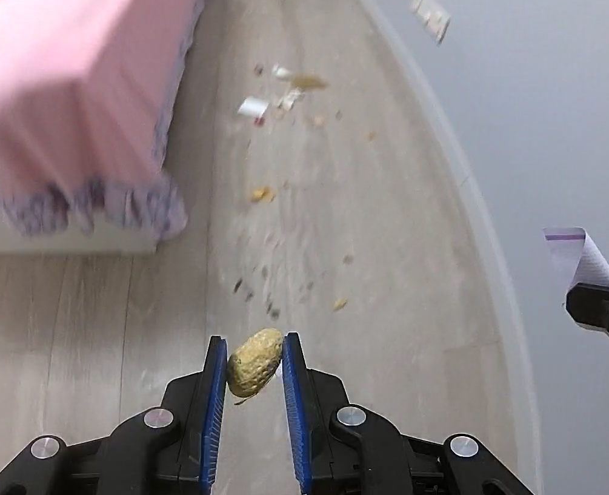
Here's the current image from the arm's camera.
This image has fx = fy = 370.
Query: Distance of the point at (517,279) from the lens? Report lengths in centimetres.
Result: 73.5 centimetres
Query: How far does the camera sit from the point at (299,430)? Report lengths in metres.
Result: 0.077 metres
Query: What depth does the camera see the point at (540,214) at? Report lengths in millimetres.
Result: 656 millimetres
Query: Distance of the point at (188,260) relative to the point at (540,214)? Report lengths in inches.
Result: 29.2 inches
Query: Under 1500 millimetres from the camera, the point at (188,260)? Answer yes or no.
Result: yes
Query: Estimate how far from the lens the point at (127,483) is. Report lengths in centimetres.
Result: 5.1 centimetres
